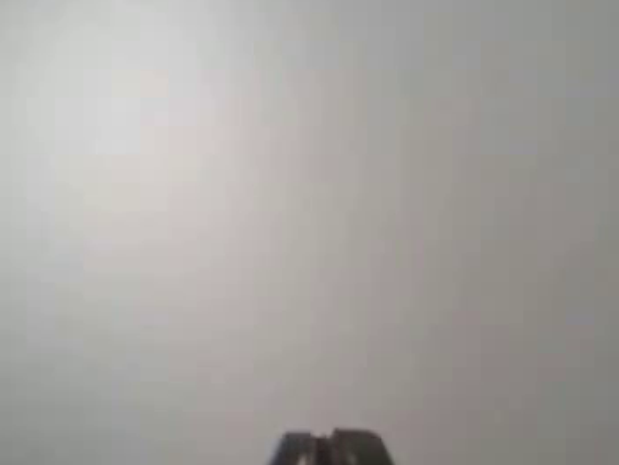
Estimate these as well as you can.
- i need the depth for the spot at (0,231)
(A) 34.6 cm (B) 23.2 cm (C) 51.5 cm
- C
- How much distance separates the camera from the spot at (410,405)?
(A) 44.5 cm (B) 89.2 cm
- A
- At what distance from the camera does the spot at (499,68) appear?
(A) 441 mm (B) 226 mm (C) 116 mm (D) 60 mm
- A
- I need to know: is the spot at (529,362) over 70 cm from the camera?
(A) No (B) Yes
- A
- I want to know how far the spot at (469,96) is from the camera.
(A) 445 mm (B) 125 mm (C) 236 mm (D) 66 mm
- A
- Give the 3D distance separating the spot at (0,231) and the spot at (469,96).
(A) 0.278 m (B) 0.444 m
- A
